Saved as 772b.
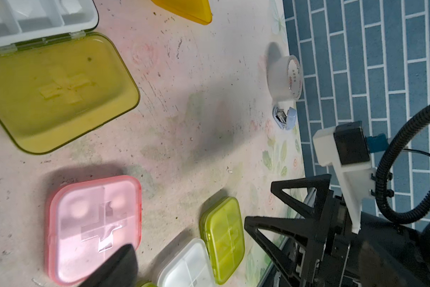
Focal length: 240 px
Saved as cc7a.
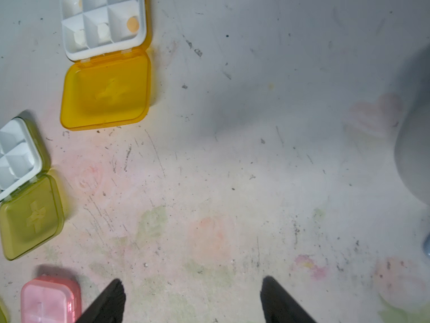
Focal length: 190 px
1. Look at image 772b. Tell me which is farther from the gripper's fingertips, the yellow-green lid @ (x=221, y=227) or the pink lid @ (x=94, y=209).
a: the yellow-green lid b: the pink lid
a: the yellow-green lid
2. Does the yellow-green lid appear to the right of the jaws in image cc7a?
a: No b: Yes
a: No
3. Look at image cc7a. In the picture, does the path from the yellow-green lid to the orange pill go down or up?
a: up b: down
a: up
